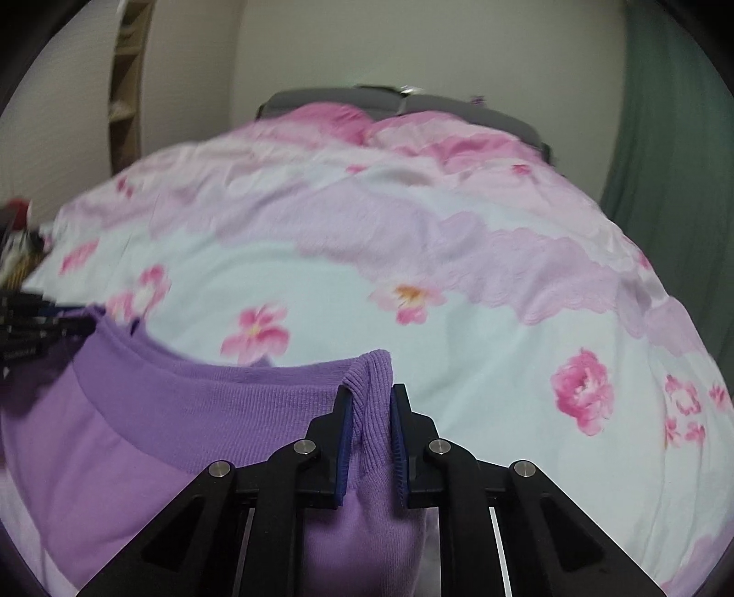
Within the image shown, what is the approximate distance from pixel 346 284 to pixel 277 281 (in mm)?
54

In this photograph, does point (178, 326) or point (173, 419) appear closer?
point (173, 419)

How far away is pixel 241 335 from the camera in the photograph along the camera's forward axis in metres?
0.176

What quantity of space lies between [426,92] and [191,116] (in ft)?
5.265

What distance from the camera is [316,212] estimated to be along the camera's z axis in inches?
10.50

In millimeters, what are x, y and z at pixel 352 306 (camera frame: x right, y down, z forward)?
(-14, -7, 205)

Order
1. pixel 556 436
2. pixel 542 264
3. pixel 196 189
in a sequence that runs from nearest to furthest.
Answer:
pixel 556 436
pixel 542 264
pixel 196 189

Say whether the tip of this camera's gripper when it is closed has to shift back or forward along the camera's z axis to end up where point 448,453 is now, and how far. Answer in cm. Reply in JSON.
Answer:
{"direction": "back", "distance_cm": 5.6}

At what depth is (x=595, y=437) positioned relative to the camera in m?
0.139

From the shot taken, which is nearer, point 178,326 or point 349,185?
point 178,326

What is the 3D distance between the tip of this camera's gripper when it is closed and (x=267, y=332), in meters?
0.089

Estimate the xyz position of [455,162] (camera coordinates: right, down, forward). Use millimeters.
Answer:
(184, -336, 538)

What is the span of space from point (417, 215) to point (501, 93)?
6.151 feet

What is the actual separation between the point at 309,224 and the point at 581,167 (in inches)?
85.76

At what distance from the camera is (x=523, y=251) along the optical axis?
10.72 inches

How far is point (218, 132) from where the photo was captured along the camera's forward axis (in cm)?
162.4

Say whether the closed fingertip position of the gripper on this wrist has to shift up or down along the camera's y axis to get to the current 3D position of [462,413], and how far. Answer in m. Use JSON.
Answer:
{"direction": "down", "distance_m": 0.026}

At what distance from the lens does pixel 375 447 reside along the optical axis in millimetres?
106

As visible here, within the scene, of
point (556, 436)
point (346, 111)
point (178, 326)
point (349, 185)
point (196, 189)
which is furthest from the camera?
point (346, 111)

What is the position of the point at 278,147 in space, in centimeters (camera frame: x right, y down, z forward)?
(-19.5, -35.3, 49.4)

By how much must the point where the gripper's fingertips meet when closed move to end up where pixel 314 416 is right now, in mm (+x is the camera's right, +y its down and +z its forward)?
(-29, 14, 3)

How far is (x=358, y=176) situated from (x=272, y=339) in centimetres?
23.6

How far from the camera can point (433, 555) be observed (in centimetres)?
10.0

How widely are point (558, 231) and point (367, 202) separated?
0.249 m

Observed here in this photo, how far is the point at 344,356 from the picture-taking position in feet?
0.584

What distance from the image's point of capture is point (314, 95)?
4.368 feet

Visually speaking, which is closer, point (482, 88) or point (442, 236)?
point (442, 236)
